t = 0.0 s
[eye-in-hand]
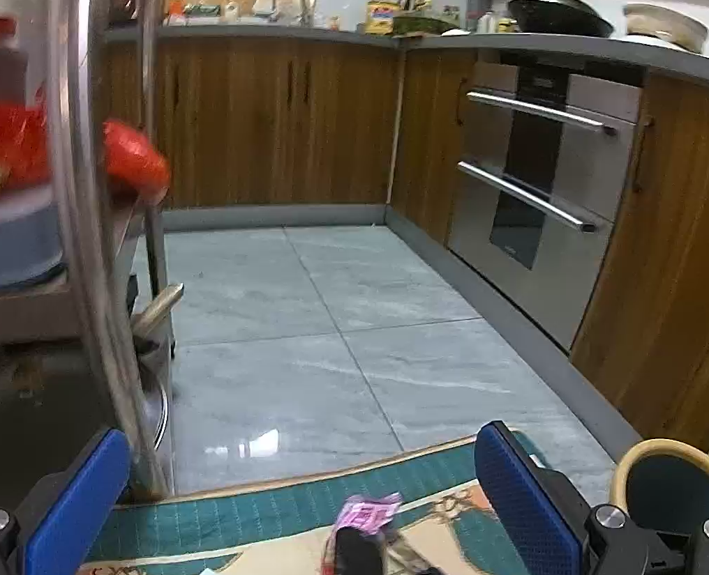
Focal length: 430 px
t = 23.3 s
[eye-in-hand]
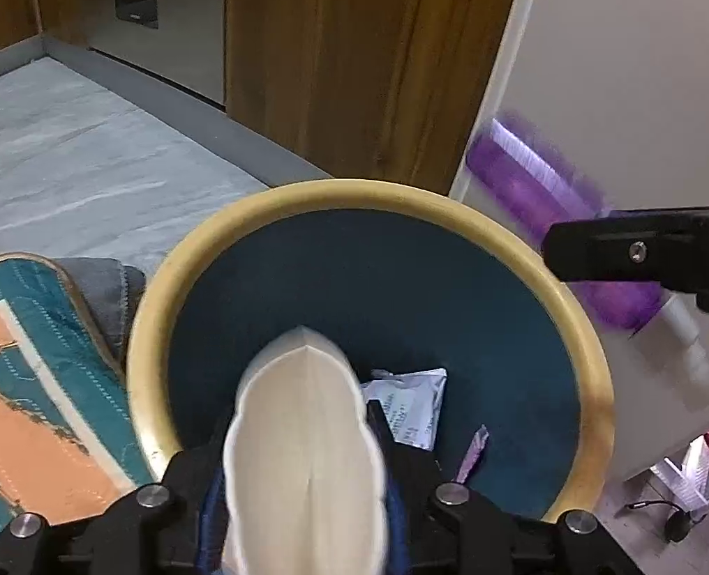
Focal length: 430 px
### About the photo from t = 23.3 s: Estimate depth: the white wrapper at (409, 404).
13 inches.

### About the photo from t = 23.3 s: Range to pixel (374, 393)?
14 inches.

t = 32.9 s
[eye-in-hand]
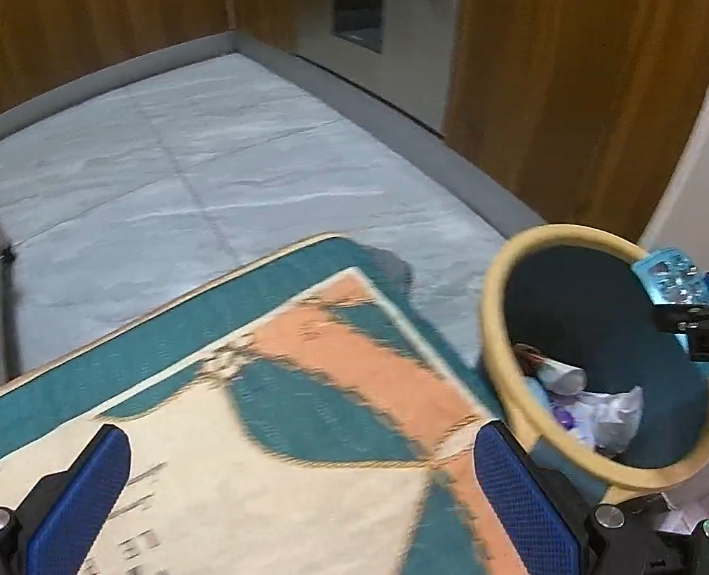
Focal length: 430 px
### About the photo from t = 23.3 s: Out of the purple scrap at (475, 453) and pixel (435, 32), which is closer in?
The purple scrap at (475, 453).

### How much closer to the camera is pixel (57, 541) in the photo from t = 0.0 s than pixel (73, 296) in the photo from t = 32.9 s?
23 inches.

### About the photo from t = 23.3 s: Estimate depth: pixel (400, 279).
13 inches.

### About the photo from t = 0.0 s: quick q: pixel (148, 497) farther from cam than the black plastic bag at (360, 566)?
Yep.

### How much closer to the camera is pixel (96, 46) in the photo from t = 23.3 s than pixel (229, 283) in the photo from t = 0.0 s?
18 inches.

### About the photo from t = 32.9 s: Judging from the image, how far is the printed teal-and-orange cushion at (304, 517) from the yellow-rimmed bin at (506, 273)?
10 inches.

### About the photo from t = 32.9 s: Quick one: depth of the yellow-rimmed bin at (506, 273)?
13 inches.

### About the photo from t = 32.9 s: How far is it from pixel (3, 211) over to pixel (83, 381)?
35 inches.

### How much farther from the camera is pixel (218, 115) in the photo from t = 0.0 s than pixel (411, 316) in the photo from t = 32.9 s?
41 inches.

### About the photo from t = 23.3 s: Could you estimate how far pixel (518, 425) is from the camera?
11 inches.

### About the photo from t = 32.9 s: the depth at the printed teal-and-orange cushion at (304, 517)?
9 inches.

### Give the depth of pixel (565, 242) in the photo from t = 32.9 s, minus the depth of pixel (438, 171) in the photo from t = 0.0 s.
-39 inches.

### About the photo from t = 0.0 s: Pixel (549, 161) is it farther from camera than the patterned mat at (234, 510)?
Yep.

